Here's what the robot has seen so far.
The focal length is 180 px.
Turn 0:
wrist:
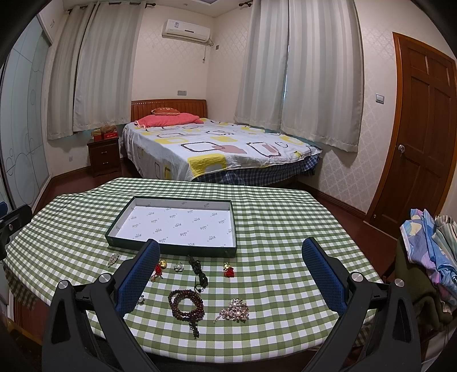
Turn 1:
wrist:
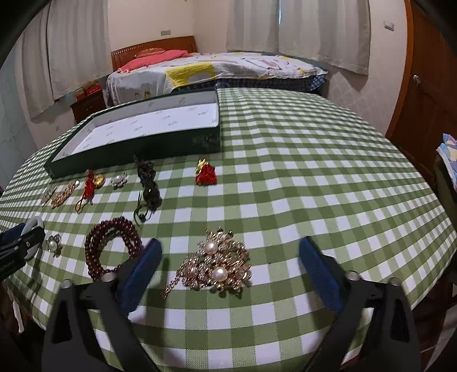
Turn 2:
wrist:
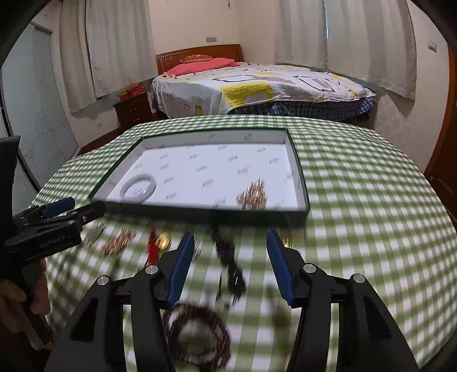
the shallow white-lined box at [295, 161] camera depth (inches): 9.7
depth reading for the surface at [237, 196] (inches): 9.5
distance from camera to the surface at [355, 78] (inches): 39.8
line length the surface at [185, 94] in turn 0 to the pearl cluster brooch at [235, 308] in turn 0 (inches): 124.0
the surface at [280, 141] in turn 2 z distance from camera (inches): 13.1
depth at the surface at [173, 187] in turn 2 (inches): 10.5
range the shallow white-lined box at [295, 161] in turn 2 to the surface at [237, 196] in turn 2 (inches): 4.0
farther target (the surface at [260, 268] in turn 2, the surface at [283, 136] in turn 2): surface at [283, 136] in turn 2
